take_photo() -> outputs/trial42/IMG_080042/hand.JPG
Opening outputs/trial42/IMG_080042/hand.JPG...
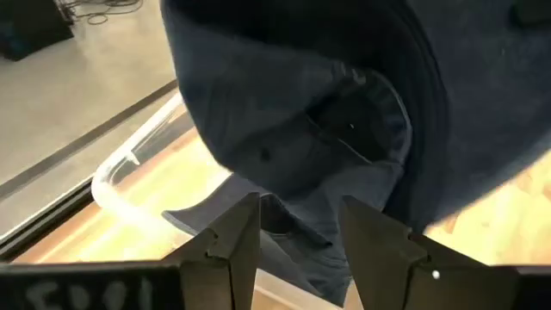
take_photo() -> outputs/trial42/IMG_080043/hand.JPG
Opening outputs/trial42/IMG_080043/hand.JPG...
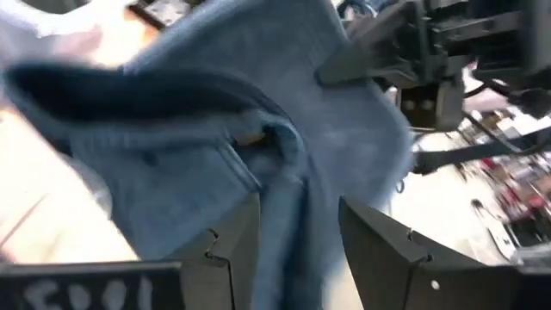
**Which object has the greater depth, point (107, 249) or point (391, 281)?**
Point (107, 249)

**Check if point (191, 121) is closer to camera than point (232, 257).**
No

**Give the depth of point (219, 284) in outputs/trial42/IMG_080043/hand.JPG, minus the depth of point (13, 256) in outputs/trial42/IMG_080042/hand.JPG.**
-27.0 centimetres

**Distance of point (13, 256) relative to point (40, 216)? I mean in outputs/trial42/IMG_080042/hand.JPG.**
4.8 centimetres

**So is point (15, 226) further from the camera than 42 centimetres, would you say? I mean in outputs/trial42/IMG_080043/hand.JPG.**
No

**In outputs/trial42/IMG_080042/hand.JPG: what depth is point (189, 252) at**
6.1 centimetres

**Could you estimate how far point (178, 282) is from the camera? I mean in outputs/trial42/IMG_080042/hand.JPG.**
3.5 centimetres

